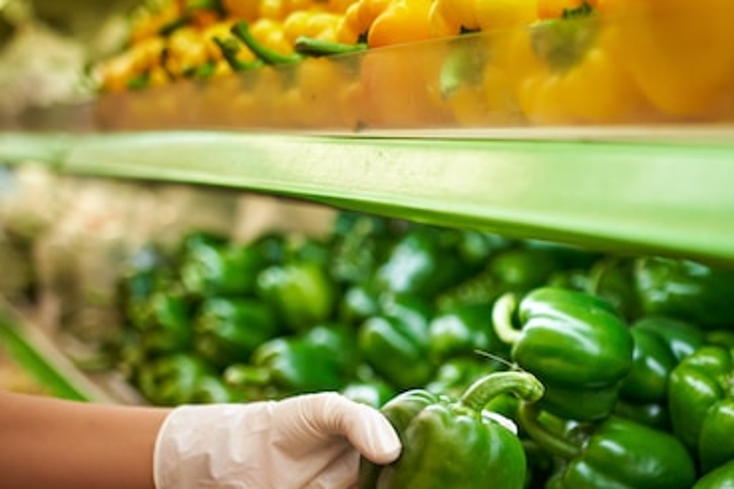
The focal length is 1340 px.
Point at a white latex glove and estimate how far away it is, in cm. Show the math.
Pixel: (275, 460)
Opposite edges: (154, 450), (392, 460)
Apparent span = √((392 − 154)² + (460 − 450)²) = 238 px
True span ≈ 15.6 cm
Distance = focal length × true span / apparent span = 1340 × 15.6 / 238 = 87.8 cm
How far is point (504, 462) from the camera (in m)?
0.799
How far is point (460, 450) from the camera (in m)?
0.781
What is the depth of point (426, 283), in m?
1.299
